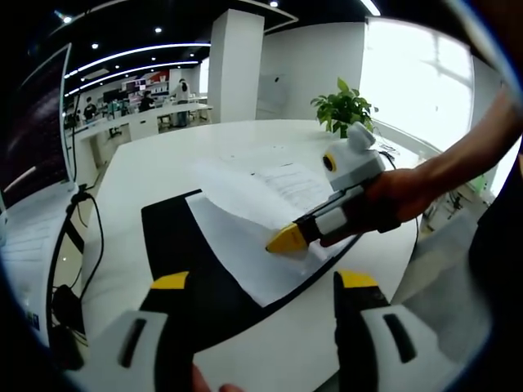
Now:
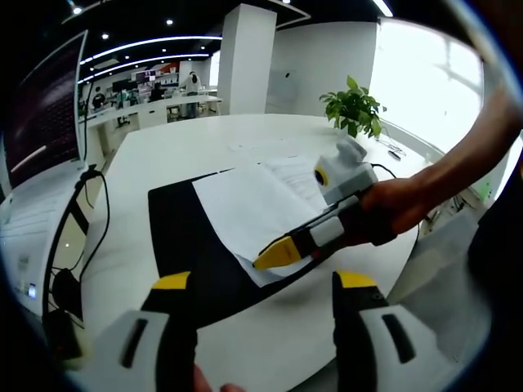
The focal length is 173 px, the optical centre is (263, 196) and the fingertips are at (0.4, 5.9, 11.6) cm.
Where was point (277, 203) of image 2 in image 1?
[273, 217]
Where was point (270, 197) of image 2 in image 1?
[266, 210]
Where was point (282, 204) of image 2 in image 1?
[279, 216]
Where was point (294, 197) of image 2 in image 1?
[291, 208]
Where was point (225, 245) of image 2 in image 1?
[223, 265]
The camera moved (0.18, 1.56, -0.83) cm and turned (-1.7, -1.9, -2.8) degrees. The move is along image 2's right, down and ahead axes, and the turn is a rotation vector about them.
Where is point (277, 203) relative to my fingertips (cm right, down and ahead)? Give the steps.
Same point in image 1: (273, 217)
Lens distortion: small
Without the rotation = (273, 217) rotated by (1.7, 1.9, 2.8) degrees = (278, 212)
Shift in y = 212 - 203 = 9 px, too small to triangulate
Depth by eye ≈ 34.4 cm
Right of the camera = (x - centre x) * depth / focal length = (277 - 263) * 34.4 / 173 = 2.8 cm
Down from the camera = (y - centre y) * depth / focal length = (203 - 196) * 34.4 / 173 = 1.4 cm
From the fingertips = (right, down, depth) - fingertips = (2.8, 1.4, 34.4) - (0.4, 5.9, 11.6) = (2.4, -4.5, 22.8) cm
If I closed now, would that point be between the fingertips? no
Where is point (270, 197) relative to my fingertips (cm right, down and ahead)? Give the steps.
Same point in image 1: (266, 210)
Lens distortion: small
Without the rotation = (266, 210) rotated by (1.7, 1.9, 2.8) degrees = (271, 205)
Shift in y = 205 - 197 = 8 px, too small to triangulate
Depth by eye ≈ 36.0 cm
Right of the camera = (x - centre x) * depth / focal length = (270 - 263) * 36.0 / 173 = 1.5 cm
Down from the camera = (y - centre y) * depth / focal length = (197 - 196) * 36.0 / 173 = 0.2 cm
From the fingertips = (right, down, depth) - fingertips = (1.5, 0.2, 36.0) - (0.4, 5.9, 11.6) = (1.1, -5.7, 24.4) cm
If I closed now, would that point be between the fingertips? no
